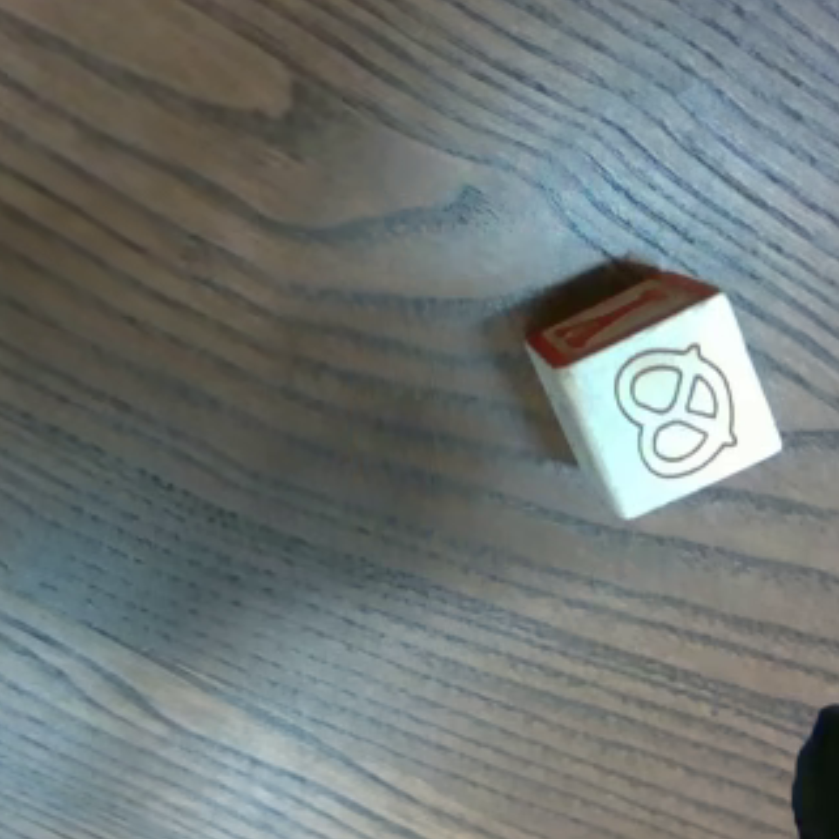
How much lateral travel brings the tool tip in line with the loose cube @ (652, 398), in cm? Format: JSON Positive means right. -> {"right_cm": 5.1}
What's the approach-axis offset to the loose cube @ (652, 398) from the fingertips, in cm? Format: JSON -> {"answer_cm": 5.9}
